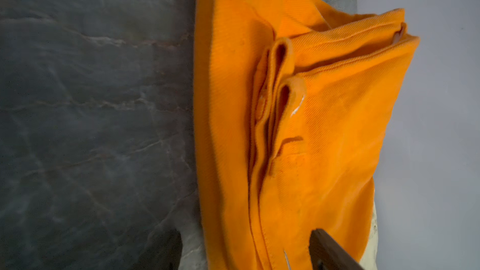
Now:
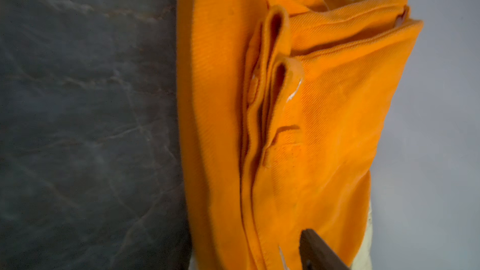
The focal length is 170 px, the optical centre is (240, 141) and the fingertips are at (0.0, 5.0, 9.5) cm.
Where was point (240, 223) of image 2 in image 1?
[249, 228]
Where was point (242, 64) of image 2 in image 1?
[251, 84]
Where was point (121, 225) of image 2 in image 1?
[144, 228]
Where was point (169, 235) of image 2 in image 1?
[184, 237]
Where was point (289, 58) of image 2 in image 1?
[293, 78]
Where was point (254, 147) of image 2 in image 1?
[261, 158]
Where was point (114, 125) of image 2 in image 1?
[140, 140]
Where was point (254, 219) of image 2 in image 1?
[261, 224]
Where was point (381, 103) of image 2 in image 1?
[381, 112]
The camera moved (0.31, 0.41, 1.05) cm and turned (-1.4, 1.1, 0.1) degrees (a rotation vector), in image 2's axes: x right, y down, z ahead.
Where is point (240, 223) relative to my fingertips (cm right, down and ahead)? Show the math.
Match in image 1: (249, 228)
Lens distortion: small
With the camera's turn undone = (249, 228) rotated by (1.4, -1.1, -0.1) degrees = (246, 223)
Shift in x = 246 − 240 = 6 px, too small to triangulate
Estimated depth ≈ 9.1 cm
Right of the camera ≈ 0.0 cm
Down from the camera ≈ 4.1 cm
Offset = (right, down, depth) − fingertips = (0.0, 4.1, 9.1) − (0.0, 5.0, 9.5) = (0.0, -0.9, -0.4) cm
Between the fingers? yes
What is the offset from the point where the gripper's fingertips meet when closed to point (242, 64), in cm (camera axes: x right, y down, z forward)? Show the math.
Match in image 1: (251, 84)
Lens distortion: small
With the camera's turn undone = (251, 84) rotated by (1.4, -1.1, -0.1) degrees = (248, 79)
Shift in y = 79 − 64 = 15 px
Pixels from centre = 79 − 141 = -62 px
Depth = (focal length × move down − pixels from centre × move ahead) / shift = (170 × 0.41 − (-62) × 1.05) / 15 = (69.7 − (-65.1)) / 15 = 134.8 / 15 = 9.0 cm
Right of the camera ≈ 0.1 cm
Down from the camera ≈ -3.8 cm
Offset = (right, down, depth) − fingertips = (0.1, -3.8, 9.0) − (0.0, 5.0, 9.5) = (0.1, -8.8, -0.5) cm
Between the fingers? no
